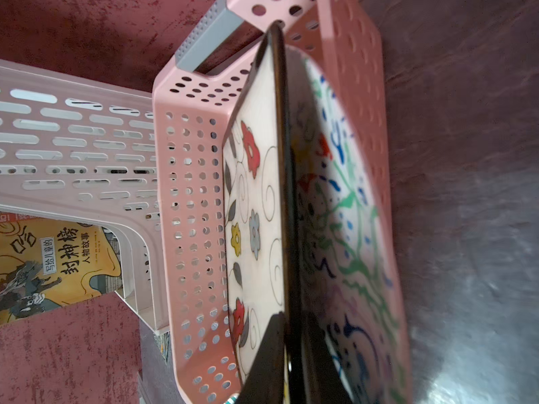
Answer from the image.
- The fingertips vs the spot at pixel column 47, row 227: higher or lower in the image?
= lower
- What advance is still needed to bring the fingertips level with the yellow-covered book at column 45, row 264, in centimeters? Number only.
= 19.4
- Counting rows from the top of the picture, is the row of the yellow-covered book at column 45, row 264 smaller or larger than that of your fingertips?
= smaller
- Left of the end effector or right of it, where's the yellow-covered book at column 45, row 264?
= left
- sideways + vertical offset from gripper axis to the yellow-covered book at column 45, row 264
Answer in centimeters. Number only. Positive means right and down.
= [-36.6, 14.6]
